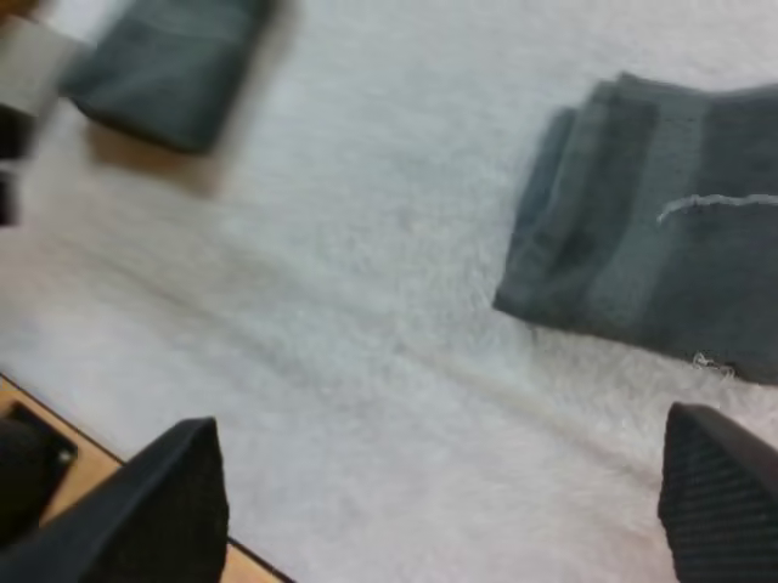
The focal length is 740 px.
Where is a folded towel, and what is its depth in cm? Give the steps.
Location: (657, 261)
Edges: (635, 345), (652, 81)
Size in the image = √((652 − 635)² + (345 − 81)²) = 265 px
Physical size ≈ 15.8 cm
Distance from the camera = focal length × physical size / size in the image = 740 × 15.8 / 265 = 44.1 cm
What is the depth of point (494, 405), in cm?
43.9
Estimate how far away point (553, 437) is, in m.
0.42
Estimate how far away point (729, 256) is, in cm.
39.6
